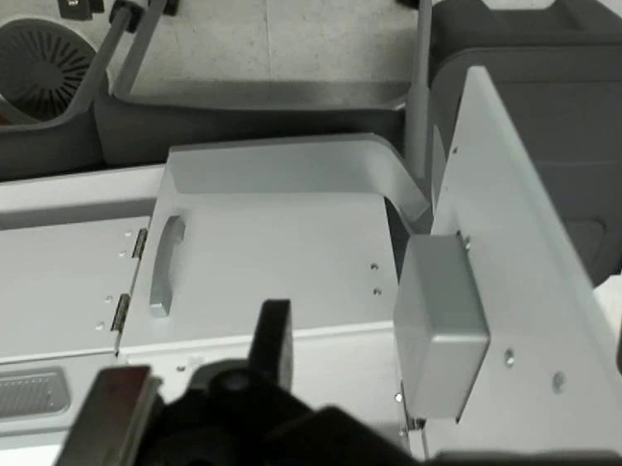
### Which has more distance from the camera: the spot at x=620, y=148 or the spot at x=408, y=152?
the spot at x=620, y=148

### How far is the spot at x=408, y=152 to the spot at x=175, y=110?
0.29 m

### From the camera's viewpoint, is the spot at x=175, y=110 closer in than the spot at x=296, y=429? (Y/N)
N

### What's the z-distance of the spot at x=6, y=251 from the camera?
0.67 m

